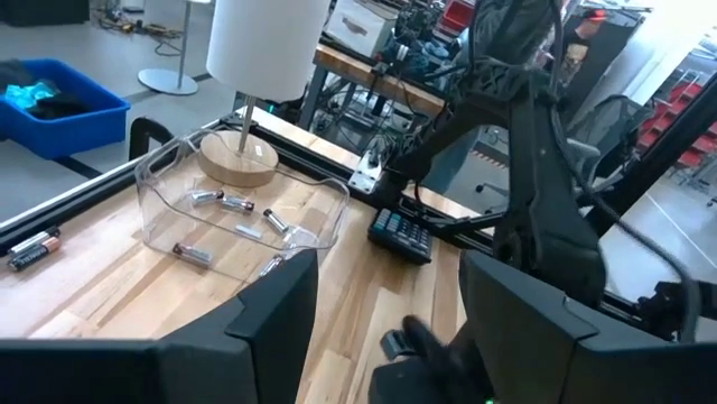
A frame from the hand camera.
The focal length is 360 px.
Prompt: From the fingertips, how far forward (along the gripper axis) is the black-and-silver battery located at (197,257)?
Response: 0.334 meters.

Prompt: The black-and-silver battery located at (197,257) on the left side of the tool?
Response: Yep.

